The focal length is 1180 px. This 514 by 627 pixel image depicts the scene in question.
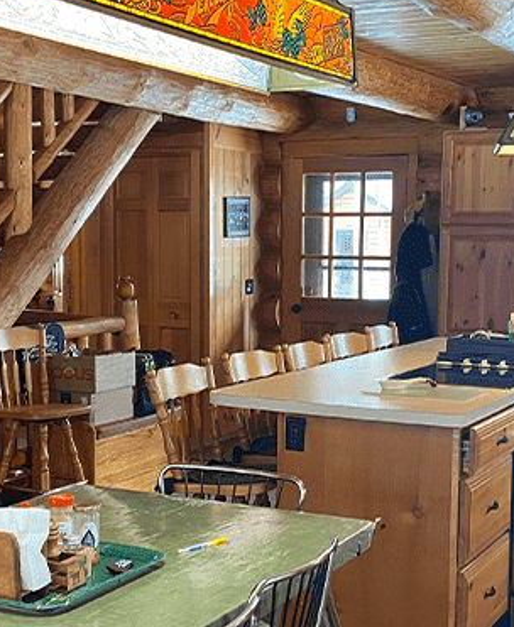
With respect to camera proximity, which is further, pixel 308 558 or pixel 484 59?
pixel 484 59

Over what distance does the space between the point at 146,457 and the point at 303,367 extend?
1.39 meters

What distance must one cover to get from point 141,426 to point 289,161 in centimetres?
372

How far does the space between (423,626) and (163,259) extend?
5.31m

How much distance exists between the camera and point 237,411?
504cm

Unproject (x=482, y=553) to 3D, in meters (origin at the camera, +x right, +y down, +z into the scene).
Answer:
(0.84, 0.90, 4.43)

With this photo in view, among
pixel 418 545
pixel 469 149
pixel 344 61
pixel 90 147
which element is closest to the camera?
pixel 344 61

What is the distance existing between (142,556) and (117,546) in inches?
4.4

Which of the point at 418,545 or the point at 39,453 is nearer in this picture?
the point at 418,545

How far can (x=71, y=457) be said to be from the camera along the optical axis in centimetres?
621

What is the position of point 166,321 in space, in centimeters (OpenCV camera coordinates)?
(-70, 7, 917)

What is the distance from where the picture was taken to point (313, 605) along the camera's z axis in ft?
9.00

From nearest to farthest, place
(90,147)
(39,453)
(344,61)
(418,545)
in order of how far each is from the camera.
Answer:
(344,61), (418,545), (39,453), (90,147)

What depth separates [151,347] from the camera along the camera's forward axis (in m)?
9.26

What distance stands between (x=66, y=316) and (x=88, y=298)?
260 centimetres

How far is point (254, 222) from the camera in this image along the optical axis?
9779mm

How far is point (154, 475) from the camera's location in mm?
6886

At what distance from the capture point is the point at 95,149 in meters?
7.19

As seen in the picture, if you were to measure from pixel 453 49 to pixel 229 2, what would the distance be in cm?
506

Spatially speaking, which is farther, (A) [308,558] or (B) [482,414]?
(B) [482,414]

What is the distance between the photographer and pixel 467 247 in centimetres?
866

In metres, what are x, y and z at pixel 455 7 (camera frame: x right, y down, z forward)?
(0.78, -1.21, 4.78)

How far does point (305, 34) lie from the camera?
3.10 m
